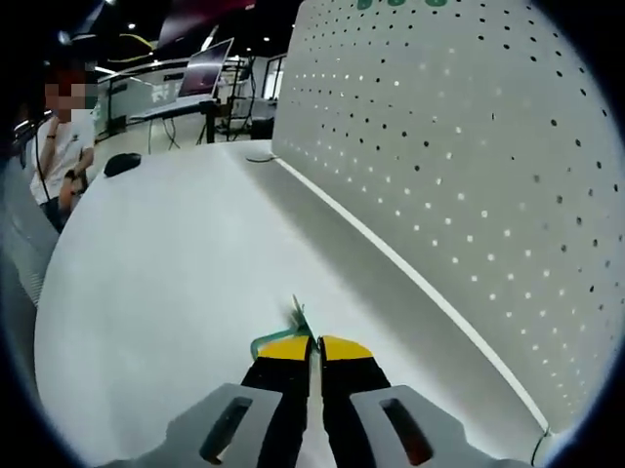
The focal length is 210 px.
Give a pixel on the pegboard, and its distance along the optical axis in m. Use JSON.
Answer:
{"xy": [469, 175], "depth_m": 0.129}

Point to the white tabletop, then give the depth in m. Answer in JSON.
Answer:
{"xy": [166, 292], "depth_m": 0.131}

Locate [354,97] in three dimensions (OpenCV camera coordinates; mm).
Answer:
(46, -171, 200)

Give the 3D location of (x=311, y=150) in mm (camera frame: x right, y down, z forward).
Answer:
(-7, -139, 295)

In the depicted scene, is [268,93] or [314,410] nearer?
[314,410]

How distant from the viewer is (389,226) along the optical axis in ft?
0.703

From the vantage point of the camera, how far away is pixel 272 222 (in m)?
0.230

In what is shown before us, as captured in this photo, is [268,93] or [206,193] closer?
[206,193]

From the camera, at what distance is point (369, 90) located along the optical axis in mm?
179

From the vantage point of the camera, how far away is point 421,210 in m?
0.177

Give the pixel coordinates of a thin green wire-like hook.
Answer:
(298,322)

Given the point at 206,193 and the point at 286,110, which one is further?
the point at 286,110

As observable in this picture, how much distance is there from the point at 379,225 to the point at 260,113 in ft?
18.080

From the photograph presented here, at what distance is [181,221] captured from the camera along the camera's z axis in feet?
0.656

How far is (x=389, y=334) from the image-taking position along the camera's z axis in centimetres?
14.4

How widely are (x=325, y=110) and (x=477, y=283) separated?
0.275 m

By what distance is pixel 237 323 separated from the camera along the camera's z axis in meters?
0.130

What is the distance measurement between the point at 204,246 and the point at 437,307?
9.34 inches

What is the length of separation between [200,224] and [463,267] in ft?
0.882

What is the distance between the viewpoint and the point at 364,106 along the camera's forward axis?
0.634ft
